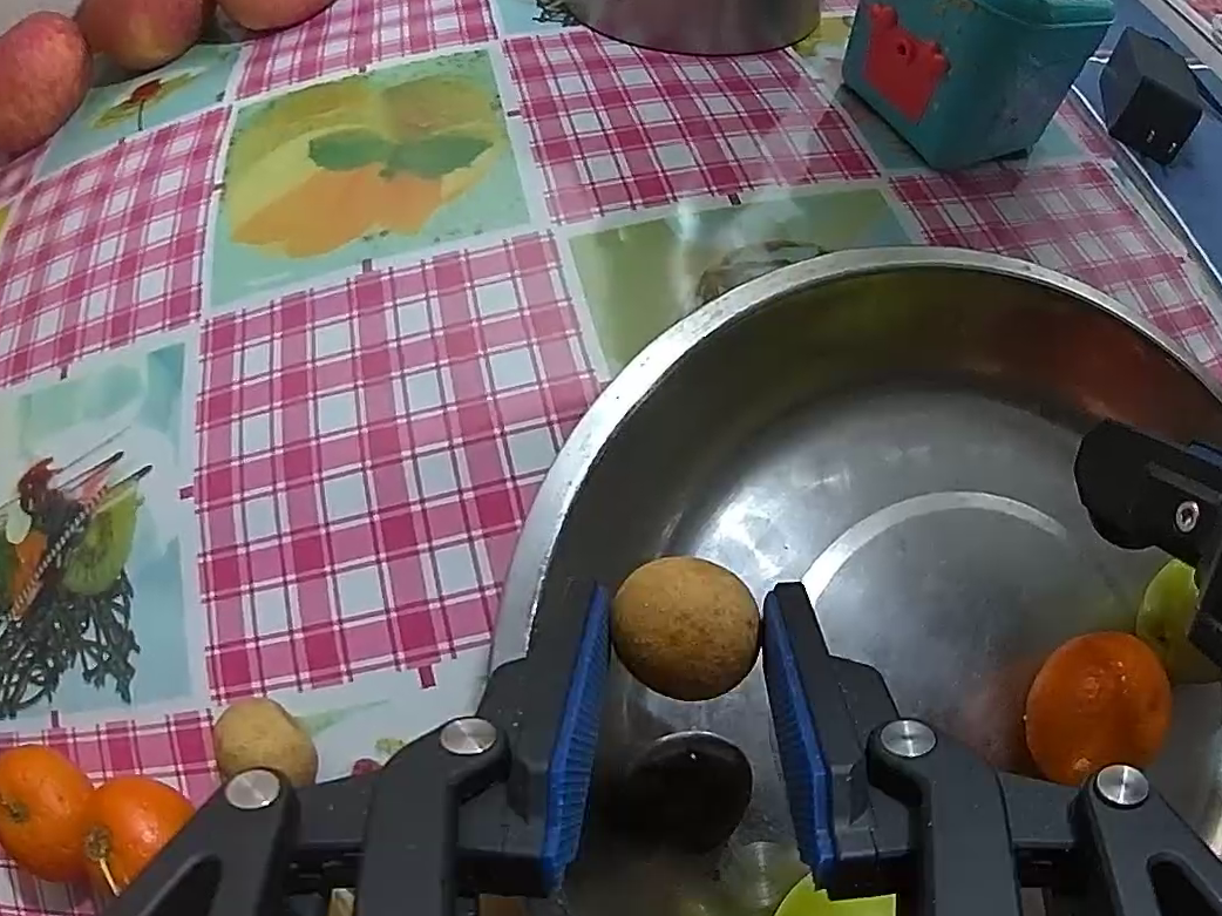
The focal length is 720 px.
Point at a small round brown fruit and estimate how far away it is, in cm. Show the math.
Pixel: (687, 624)
Edges: (685, 557), (685, 699)
Apparent size = 699 - 557 = 142 px
Actual size ≈ 2.4 cm
Distance from the camera = focal length · actual size / apparent size = 720 · 2.4 / 142 = 12.2 cm
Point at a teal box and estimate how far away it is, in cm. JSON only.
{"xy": [968, 42], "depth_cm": 20.6}
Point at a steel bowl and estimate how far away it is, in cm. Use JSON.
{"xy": [870, 428], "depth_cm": 19.7}
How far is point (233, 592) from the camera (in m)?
0.16
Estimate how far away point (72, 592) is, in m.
0.15
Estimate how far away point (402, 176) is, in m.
0.23
